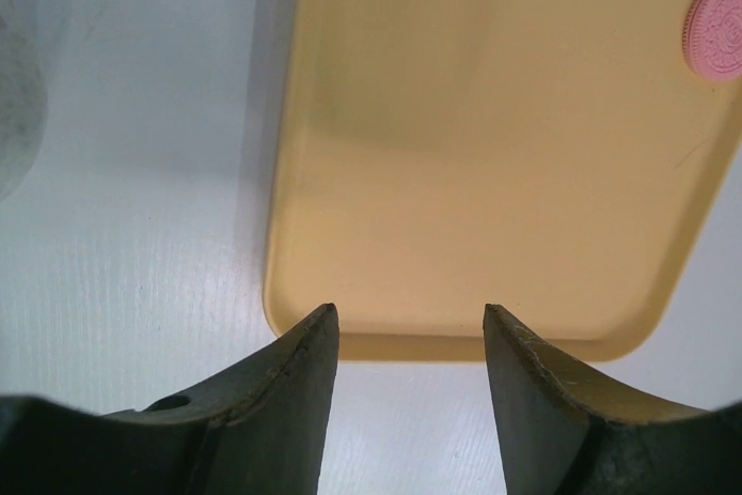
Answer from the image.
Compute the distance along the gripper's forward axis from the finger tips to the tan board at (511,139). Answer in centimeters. 9 centimetres.
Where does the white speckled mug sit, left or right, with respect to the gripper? Left.
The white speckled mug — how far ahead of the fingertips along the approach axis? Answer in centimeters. 2 centimetres.
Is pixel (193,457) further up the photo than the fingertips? No.
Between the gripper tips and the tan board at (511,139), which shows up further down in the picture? The gripper tips.
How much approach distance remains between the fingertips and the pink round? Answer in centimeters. 14 centimetres.
